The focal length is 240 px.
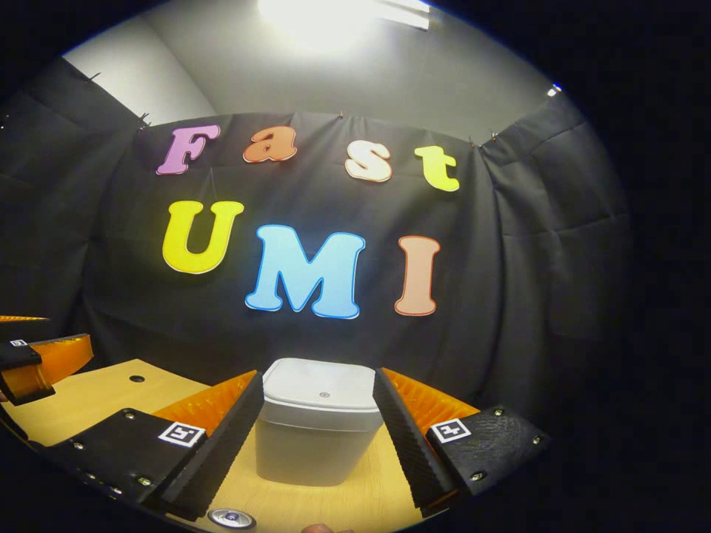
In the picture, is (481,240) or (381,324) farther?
(481,240)

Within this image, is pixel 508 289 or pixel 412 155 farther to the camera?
pixel 412 155

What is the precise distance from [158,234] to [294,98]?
120.7 centimetres

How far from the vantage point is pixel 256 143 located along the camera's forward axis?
0.743 meters

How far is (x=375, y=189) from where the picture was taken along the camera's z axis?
0.784 metres

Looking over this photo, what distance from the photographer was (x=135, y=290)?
56.4cm

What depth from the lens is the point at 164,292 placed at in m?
0.596

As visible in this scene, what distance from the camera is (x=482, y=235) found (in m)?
0.818

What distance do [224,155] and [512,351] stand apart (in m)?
1.363

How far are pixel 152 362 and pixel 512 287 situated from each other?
4.507ft

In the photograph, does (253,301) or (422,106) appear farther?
(422,106)

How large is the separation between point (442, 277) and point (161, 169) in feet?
3.833

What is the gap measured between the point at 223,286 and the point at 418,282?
24.53 inches

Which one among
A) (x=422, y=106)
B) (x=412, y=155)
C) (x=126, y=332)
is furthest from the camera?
(x=422, y=106)

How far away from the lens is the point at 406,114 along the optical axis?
1126 millimetres

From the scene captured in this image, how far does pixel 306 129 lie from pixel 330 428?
1050 mm

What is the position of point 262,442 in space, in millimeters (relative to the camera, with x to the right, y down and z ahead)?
(-117, 281, 222)

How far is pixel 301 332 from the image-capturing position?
66.2 centimetres

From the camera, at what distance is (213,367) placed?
0.599 metres

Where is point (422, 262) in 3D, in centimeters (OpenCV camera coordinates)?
(22.5, -1.6, 76.7)

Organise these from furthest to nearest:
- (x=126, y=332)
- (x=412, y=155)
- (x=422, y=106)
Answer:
(x=422, y=106), (x=412, y=155), (x=126, y=332)

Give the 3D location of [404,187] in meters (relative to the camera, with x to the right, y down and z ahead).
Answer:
(0.184, -0.322, 0.803)

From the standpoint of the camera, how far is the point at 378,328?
70.5cm
